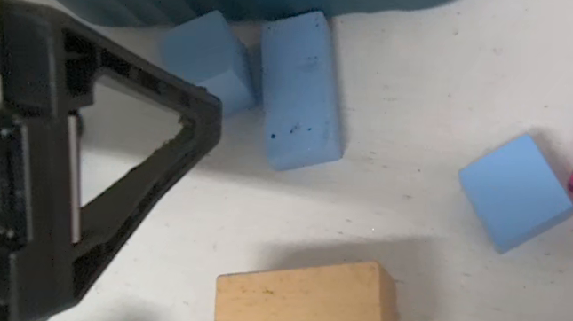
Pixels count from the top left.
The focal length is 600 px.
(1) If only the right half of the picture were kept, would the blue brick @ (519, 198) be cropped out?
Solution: no
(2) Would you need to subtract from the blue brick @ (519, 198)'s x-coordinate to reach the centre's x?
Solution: yes
